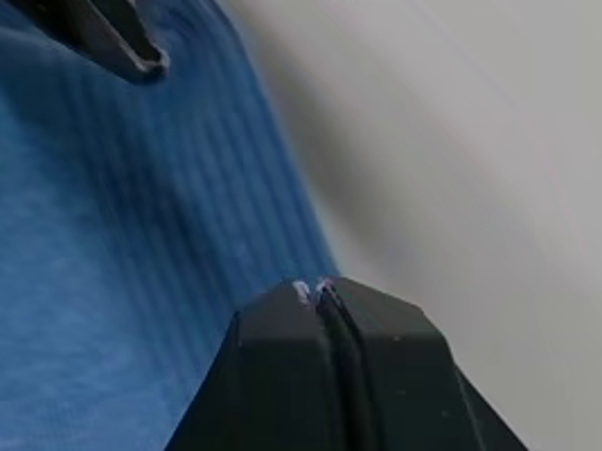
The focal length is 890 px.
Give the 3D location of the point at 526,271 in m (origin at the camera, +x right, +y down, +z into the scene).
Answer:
(0.041, 0.009, 0.166)

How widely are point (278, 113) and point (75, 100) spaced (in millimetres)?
43

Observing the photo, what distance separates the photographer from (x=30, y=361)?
13.7 cm

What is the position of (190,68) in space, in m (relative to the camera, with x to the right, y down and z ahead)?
(-0.021, -0.030, 0.168)

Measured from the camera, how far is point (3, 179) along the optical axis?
5.96 inches

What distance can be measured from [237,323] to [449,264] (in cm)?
9.1

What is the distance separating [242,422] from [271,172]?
0.317 feet

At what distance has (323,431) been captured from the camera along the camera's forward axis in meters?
0.07

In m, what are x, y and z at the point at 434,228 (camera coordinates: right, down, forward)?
(0.025, 0.001, 0.170)

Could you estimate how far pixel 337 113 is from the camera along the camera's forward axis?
0.18 metres

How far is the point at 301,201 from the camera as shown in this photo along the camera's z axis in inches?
6.23

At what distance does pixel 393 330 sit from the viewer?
0.250 feet

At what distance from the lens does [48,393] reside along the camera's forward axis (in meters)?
0.13

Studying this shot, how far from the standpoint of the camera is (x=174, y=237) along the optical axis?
15.2 cm

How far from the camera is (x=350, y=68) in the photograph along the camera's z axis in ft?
0.63

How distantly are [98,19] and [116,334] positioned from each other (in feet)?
0.17
